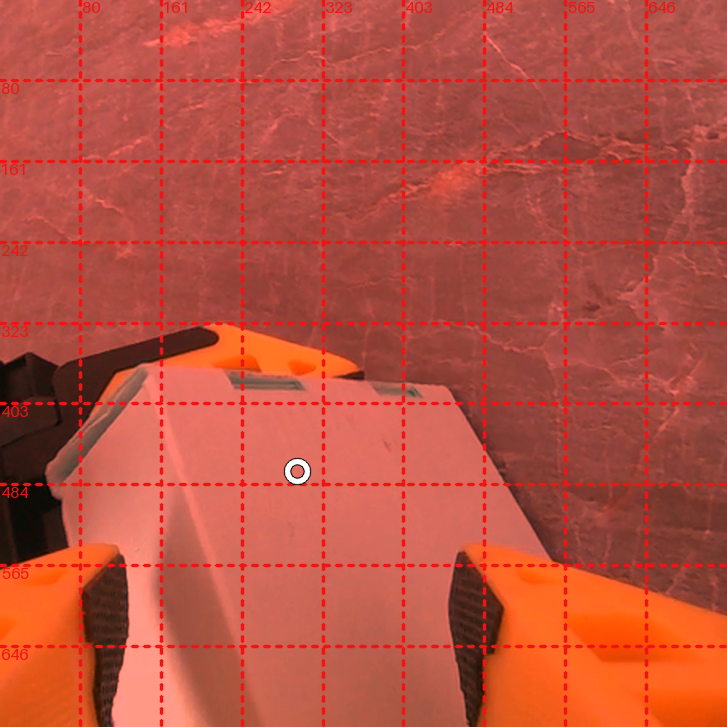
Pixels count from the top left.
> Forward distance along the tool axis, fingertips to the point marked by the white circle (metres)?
0.027 meters forward.
